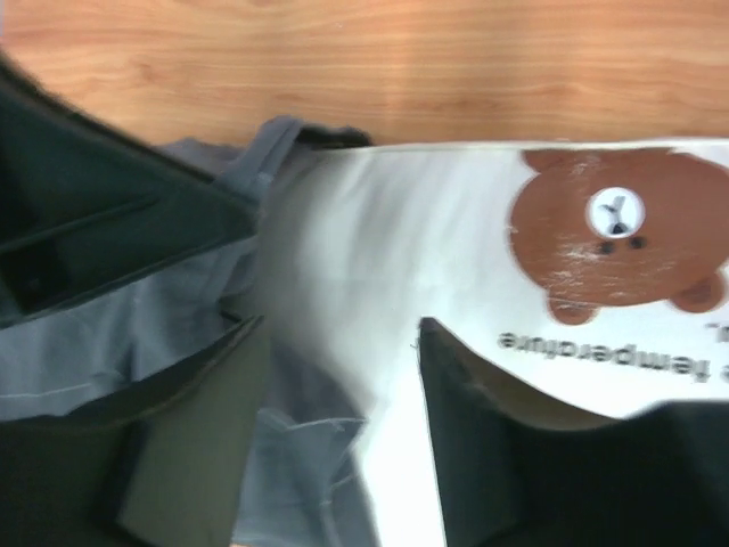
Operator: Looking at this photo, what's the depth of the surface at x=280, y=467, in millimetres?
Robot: About 261 mm from the camera.
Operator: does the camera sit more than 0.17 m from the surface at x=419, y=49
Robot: yes
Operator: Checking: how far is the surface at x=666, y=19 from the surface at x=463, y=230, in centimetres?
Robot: About 18.3 cm apart.
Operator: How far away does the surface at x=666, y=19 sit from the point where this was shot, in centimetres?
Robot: Estimated at 26.2 cm.
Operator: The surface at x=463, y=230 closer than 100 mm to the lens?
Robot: no
